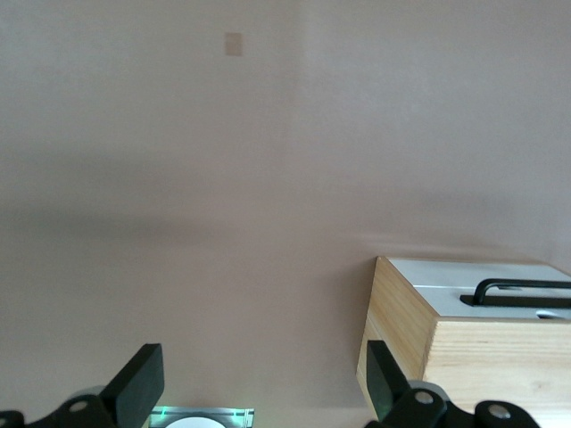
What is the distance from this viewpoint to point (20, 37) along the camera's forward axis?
1.482ft

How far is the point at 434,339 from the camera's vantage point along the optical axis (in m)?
0.42

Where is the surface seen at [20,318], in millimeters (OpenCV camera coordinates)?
(-440, 166, 563)

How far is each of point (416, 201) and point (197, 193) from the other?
35.9cm

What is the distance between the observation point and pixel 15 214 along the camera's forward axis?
514 millimetres

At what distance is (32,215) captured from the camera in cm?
51.8

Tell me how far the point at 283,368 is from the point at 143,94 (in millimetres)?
524

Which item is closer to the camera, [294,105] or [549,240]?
[294,105]

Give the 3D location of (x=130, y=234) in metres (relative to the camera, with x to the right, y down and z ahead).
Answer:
(-0.249, 0.027, 0.543)

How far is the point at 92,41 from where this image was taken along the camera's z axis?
462 mm

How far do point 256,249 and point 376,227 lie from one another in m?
0.20

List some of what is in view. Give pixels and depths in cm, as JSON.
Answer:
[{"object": "handle", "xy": [526, 283], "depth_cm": 46.5}, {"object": "cabinet", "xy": [464, 352], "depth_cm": 42.4}]

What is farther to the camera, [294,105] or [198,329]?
[198,329]

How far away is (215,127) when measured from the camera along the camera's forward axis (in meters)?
0.51

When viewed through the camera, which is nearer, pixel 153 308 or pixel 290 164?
pixel 290 164

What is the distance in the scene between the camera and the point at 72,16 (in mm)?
451

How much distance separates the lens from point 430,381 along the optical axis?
1.410 feet

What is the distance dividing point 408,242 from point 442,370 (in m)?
0.23
